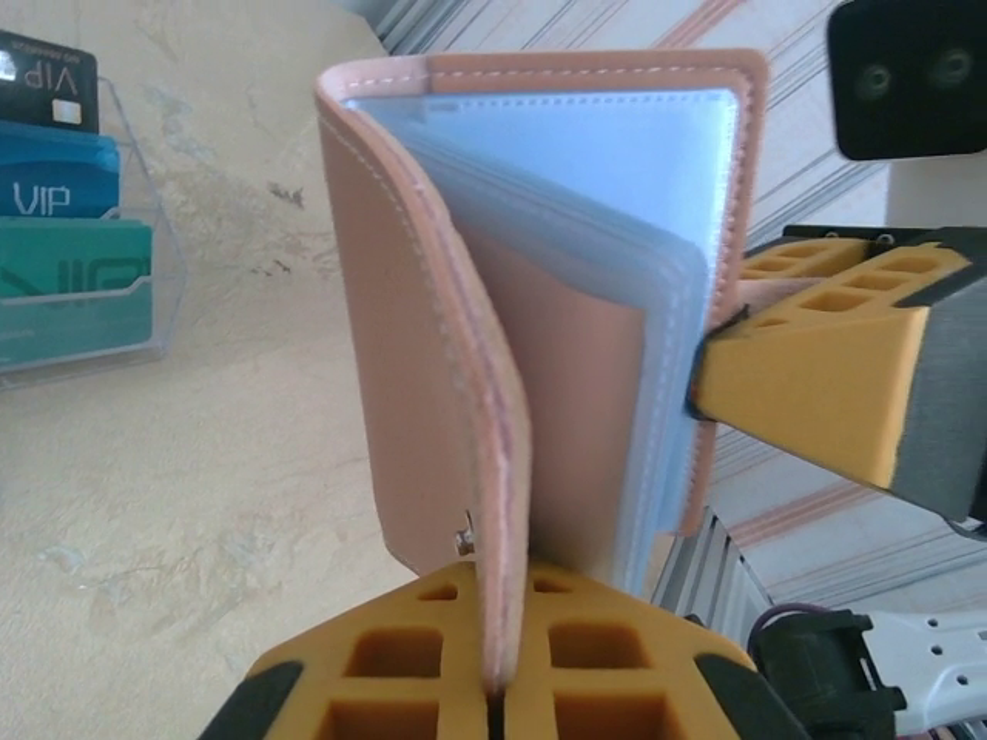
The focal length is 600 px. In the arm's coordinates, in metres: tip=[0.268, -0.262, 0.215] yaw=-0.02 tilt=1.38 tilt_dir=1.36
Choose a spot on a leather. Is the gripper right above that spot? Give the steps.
Leather: at (474, 435)
Going straight down, the gripper lands: below the image
Error right in the image ≈ -0.031 m
Error up in the image ≈ -0.006 m (as if seen from straight overhead; perspective puts the point's pixel above the landing spot)
Image right, in the arm's axes = (cos(yaw), sin(yaw)) = (cos(-0.02), sin(-0.02)) = (1.000, -0.020)
Image up, in the arm's axes = (-sin(yaw), cos(yaw)) = (0.020, 1.000)
Move = error right × image right + error up × image up = -0.031 × (1.000, -0.020) + (-0.006) × (0.020, 1.000) = (-0.031, -0.005) m
Target = tip + move = (0.268, -0.262) + (-0.031, -0.005) = (0.237, -0.267) m
Length of the move = √((-0.031)² + (-0.005)²) = 0.031 m
Lined up (within 0.02 m)? 0.031 ≥ 0.02, so no
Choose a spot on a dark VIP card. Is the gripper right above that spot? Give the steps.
Dark VIP card: at (50, 84)
Going straight down, the gripper lands: below the image
Error right in the image ≈ -0.139 m
Error up in the image ≈ 0.218 m
Image right, in the arm's axes = (cos(yaw), sin(yaw)) = (cos(-0.02), sin(-0.02)) = (1.000, -0.020)
Image up, in the arm's axes = (-sin(yaw), cos(yaw)) = (0.020, 1.000)
Move = error right × image right + error up × image up = -0.139 × (1.000, -0.020) + 0.218 × (0.020, 1.000) = (-0.135, 0.221) m
Target = tip + move = (0.268, -0.262) + (-0.135, 0.221) = (0.133, -0.041) m
Length of the move = √((-0.135)² + 0.221²) = 0.259 m
Lined up (within 0.02 m)? 0.259 ≥ 0.02, so no
